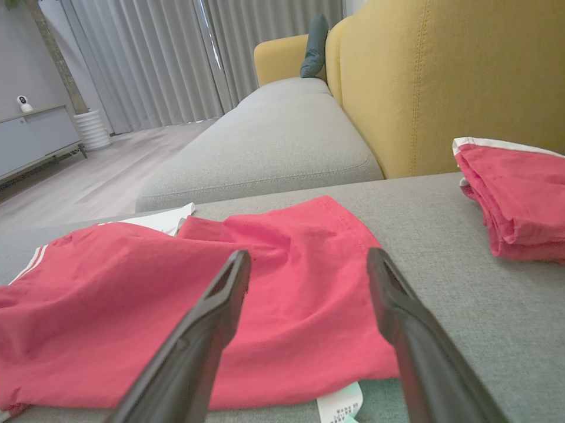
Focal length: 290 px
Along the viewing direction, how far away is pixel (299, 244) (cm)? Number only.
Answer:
23.7
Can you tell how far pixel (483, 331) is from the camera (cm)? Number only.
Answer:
16.4
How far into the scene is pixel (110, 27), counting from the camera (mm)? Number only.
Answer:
3431
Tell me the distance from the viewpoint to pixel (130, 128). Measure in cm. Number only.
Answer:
394.5
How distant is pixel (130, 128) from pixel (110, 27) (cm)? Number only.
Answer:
110.6
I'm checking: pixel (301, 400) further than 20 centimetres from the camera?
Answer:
no
